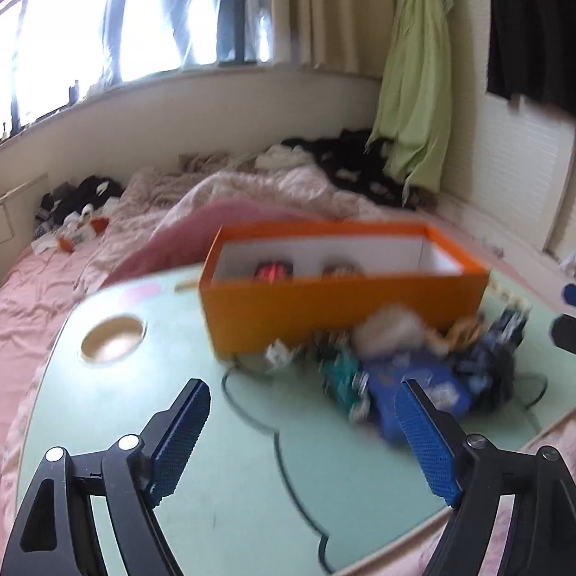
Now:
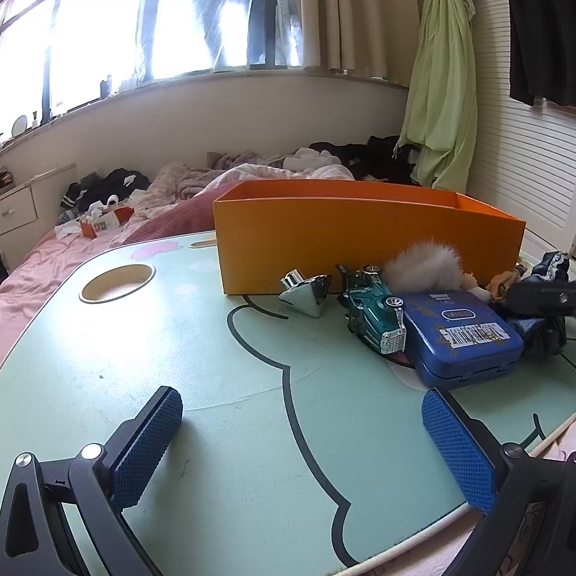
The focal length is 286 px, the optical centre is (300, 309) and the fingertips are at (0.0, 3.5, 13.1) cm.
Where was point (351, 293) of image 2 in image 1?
[325, 366]
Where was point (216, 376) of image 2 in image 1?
[219, 443]
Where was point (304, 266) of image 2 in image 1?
[284, 333]
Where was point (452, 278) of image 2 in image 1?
[414, 341]
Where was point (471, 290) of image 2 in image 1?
[431, 348]
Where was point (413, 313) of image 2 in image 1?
[376, 384]
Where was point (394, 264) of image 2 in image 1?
[362, 330]
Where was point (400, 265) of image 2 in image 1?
[368, 332]
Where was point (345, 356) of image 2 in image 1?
[323, 417]
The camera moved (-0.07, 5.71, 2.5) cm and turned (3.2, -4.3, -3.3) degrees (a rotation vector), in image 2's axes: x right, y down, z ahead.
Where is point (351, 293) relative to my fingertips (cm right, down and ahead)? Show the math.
In image 1: (325, 366)
Lens distortion: small
Without the rotation = (325, 366) rotated by (-3.2, 4.3, 3.3) degrees = (343, 385)
Shift in y = 385 − 293 = 92 px
Pixels from centre = 385 − 309 = 76 px
Depth = (focal length × move down − pixels from centre × move ahead) ÷ shift = (286 × 5.71 − 76 × 2.5) ÷ 92 = (1633.06 − 190) ÷ 92 = 1443.06 ÷ 92 = 15.7 cm
Right of the camera = (x − centre x) × depth ÷ focal length = (351 − 300) × 15.7 ÷ 286 = 2.8 cm
Down from the camera = (y − centre y) × depth ÷ focal length = (293 − 309) × 15.7 ÷ 286 = -0.9 cm
Offset = (right, down, depth) − fingertips = (2.8, -0.9, 15.7) − (0.0, 3.5, 13.1) = (2.8, -4.4, 2.6) cm
Is that point where the fingertips would close? no
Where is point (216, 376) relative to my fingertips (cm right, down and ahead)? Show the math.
In image 1: (219, 443)
Lens distortion: too large to triangulate
Depth by eye ≈ 13.2 cm
Right of the camera ≈ -4.1 cm
Down from the camera ≈ 3.3 cm
Offset = (right, down, depth) − fingertips = (-4.1, 3.3, 13.2) − (0.0, 3.5, 13.1) = (-4.1, -0.2, 0.1) cm
Is that point where the fingertips would close? maybe
